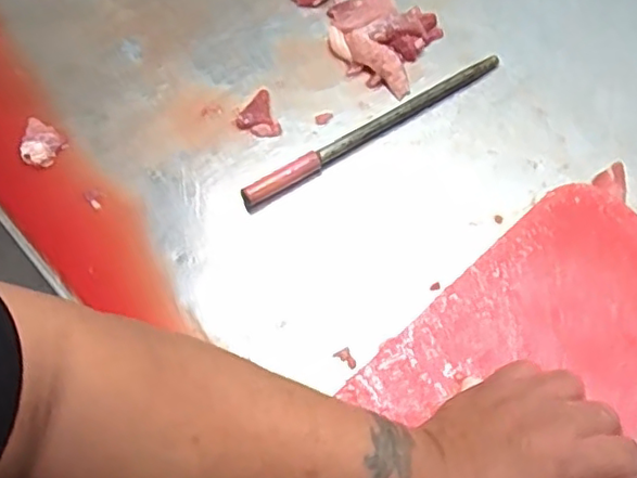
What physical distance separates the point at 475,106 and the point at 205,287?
0.955 ft

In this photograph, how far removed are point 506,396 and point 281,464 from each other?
0.472ft

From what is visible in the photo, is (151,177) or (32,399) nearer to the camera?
(32,399)

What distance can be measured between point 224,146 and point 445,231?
8.25 inches

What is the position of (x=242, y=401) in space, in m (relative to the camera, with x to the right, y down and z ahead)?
(-0.040, 0.085, 0.349)

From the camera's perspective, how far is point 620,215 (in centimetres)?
50.4

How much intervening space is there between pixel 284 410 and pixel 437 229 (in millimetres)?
235

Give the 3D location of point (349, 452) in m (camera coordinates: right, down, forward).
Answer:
(0.017, 0.116, 0.362)

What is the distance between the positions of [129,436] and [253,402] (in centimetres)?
6.5

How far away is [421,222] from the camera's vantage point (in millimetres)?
543

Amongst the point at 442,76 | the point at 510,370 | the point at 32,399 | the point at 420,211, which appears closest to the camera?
the point at 32,399

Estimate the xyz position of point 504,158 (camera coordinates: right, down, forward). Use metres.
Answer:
(0.162, -0.070, 0.572)

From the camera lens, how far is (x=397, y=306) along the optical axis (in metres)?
0.51

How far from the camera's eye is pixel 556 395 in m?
0.40

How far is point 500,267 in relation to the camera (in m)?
0.49

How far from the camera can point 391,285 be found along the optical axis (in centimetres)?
51.8

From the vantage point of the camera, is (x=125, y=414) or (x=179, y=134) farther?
(x=179, y=134)

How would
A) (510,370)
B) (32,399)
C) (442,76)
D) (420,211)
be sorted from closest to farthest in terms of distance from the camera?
(32,399) → (510,370) → (420,211) → (442,76)

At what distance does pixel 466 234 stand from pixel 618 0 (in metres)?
0.30

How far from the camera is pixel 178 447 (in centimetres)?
33.1

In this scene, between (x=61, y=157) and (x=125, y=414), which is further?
(x=61, y=157)

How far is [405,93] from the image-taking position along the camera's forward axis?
1.987 feet

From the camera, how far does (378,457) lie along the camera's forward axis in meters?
0.36
